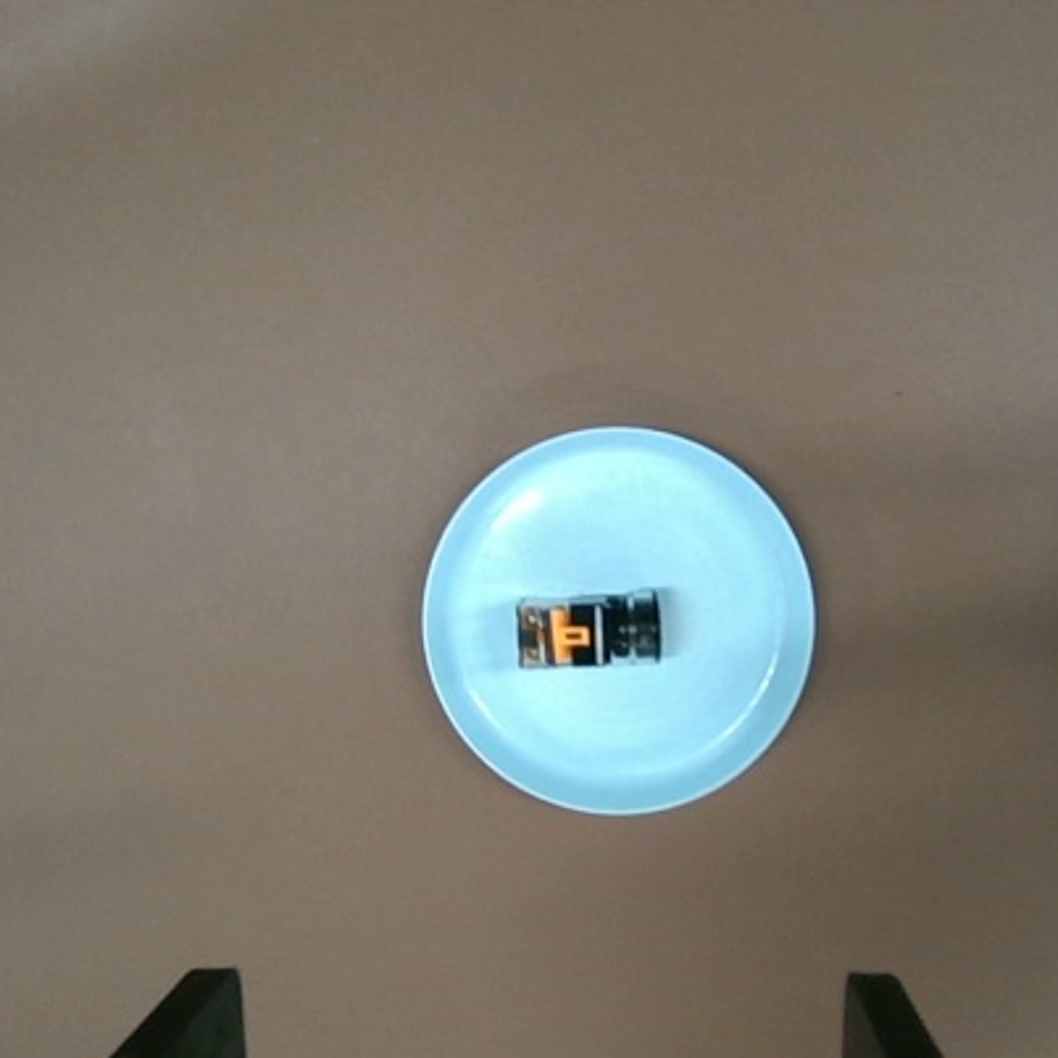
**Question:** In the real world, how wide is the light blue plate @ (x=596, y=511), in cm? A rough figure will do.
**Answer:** 19

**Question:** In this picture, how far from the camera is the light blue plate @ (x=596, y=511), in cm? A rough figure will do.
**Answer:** 48

